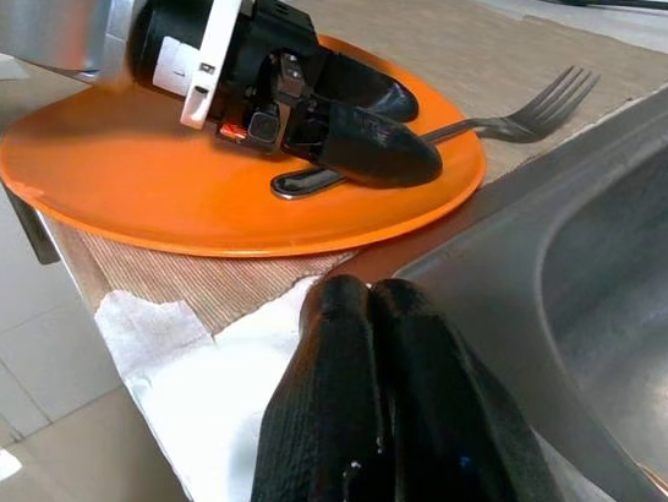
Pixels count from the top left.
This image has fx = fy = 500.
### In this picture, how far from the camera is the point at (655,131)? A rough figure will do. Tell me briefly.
I'd estimate 29 centimetres.

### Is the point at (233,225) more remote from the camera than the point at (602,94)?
nope

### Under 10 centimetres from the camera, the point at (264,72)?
nope

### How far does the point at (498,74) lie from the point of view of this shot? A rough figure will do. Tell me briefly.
34 centimetres or so.

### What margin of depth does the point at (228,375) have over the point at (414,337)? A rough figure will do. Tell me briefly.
The point at (228,375) sits 9 centimetres further back.

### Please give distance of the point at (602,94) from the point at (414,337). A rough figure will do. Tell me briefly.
Best guess: 32 centimetres.

